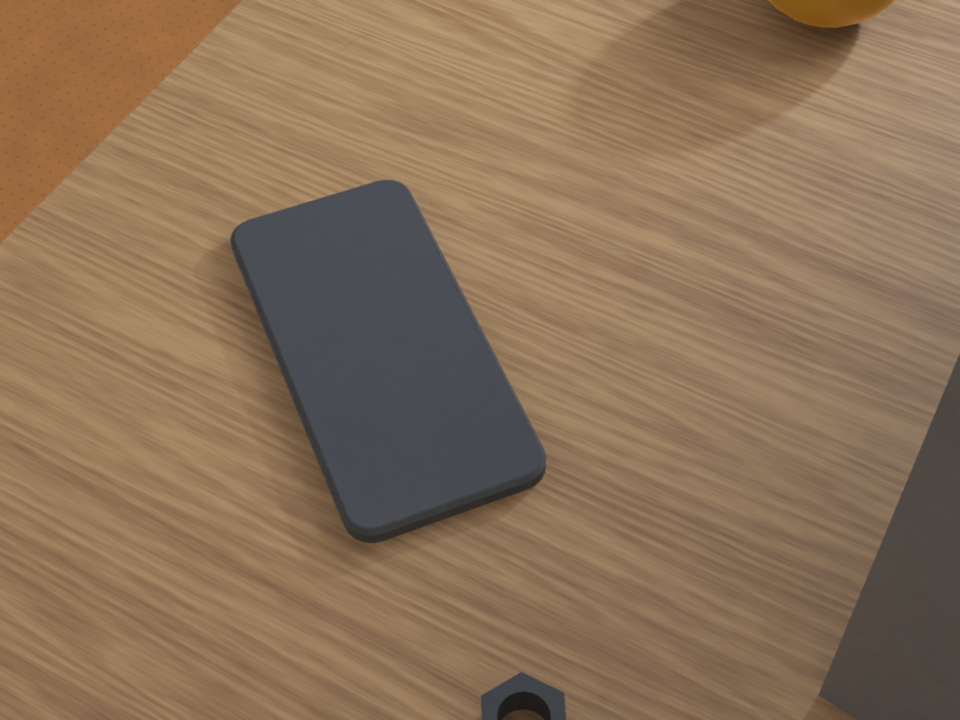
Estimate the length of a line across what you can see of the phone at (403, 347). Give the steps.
Actual size ~ 7.4 cm
Endpoints: (290, 394), (475, 319)
Size in pixels = sqrt((475 - 290)**2 + (394 - 319)**2) = 200 px
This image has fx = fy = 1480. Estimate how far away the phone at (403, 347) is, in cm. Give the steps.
Distance from the camera = focal length * actual size / size in pixels = 1480 * 7.4 / 200 = 54.8 cm
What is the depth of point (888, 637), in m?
0.418
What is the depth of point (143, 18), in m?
1.922
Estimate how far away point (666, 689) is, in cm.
46.8
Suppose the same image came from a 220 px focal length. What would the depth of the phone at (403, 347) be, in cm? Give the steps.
Distance from the camera = focal length * actual size / size in pixels = 220 * 7.4 / 200 = 8.1 cm
